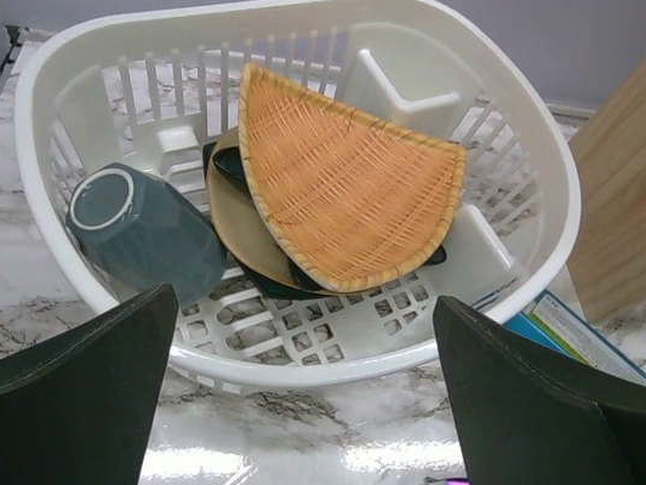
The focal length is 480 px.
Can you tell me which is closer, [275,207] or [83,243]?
[83,243]

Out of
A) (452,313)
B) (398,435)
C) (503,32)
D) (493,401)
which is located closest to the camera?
(493,401)

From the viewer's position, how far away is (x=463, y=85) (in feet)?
1.572

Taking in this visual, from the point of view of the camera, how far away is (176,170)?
1.466ft

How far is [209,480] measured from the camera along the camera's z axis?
0.362m

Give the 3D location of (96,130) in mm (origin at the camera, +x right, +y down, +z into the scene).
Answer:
(-192, -95, 399)

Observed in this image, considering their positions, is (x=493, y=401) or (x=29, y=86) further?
(x=29, y=86)

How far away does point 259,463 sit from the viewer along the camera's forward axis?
37.5cm

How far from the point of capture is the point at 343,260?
37.6cm

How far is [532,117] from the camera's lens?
1.368ft

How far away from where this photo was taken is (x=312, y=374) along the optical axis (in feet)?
0.835

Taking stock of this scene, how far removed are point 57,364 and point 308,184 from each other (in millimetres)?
350

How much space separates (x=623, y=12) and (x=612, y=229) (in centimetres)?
30.1

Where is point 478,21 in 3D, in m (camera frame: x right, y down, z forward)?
(0.193, -0.276, 0.591)

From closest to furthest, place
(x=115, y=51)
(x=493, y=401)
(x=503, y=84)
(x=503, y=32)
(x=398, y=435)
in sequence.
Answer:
(x=493, y=401)
(x=115, y=51)
(x=398, y=435)
(x=503, y=84)
(x=503, y=32)

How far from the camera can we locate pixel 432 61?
1.602 feet

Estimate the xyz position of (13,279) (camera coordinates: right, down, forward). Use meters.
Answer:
(-0.270, 0.032, 0.409)

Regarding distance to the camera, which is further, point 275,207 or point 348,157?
point 348,157

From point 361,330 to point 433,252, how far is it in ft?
0.321

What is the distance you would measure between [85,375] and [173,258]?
0.248 metres

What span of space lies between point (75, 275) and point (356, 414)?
0.260 m

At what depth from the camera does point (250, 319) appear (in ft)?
1.391

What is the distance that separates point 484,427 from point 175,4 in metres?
0.604
